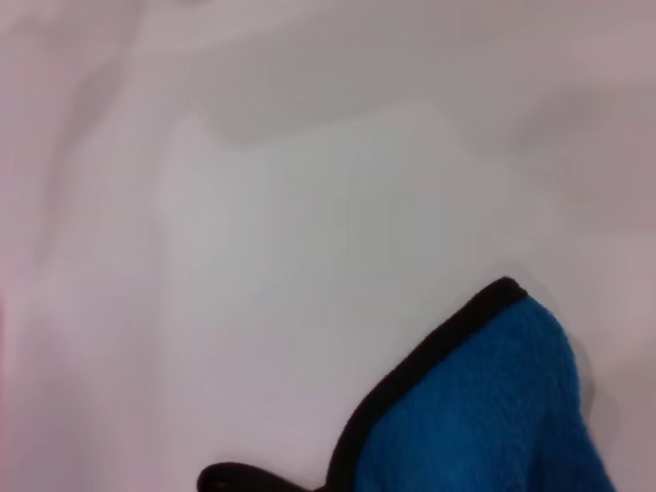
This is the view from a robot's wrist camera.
- Point (32, 151) vs point (173, 220): how much deeper into the scene is the first in cm?
- 4.6 cm farther.
- Please report the distance between the lens and point (188, 114). In cm, please.
- 28.2 cm, roughly.
- Give me the direct distance from point (188, 114) to point (32, 151). In cm, please.
- That's roughly 9.2 cm.
- Is point (325, 21) nearer the camera than point (22, 132), or is it the reverse?
- Point (325, 21), it seems.
- Where along the depth axis is point (444, 56), counting from the camera in cm?
- It's about 23.8 cm away.
